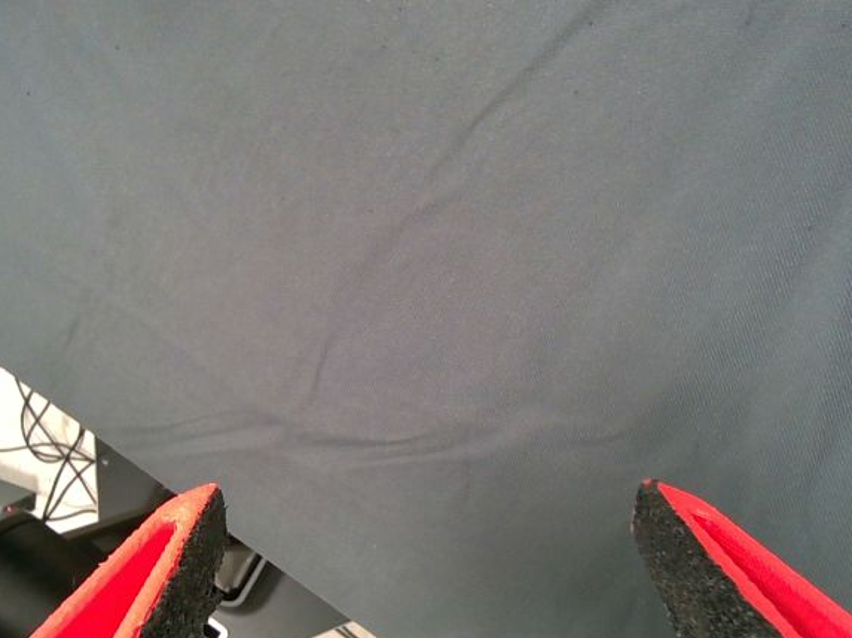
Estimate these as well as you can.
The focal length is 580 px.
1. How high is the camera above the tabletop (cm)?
approx. 23 cm
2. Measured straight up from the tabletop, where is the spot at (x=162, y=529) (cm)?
approx. 16 cm
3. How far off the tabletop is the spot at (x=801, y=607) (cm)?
approx. 16 cm
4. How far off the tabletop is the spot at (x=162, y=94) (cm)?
approx. 0 cm
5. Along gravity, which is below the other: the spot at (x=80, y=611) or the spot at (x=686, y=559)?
the spot at (x=686, y=559)
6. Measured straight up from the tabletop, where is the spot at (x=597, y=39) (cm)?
approx. 0 cm
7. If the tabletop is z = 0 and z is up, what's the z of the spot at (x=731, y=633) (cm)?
approx. 16 cm
